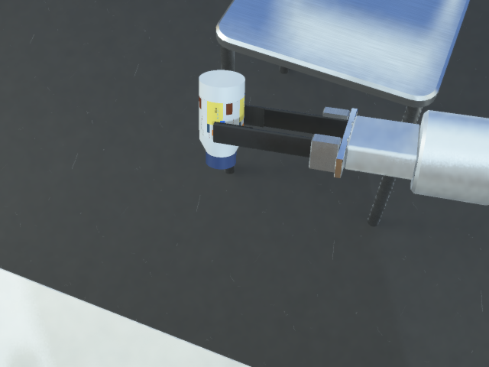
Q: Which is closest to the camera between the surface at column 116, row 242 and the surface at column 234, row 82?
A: The surface at column 234, row 82.
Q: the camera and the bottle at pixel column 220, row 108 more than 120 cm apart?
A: No.
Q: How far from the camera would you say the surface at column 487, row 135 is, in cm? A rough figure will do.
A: 50 cm.
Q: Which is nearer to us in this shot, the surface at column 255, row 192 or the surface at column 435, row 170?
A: The surface at column 435, row 170.
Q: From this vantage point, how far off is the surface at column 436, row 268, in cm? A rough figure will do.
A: 142 cm.
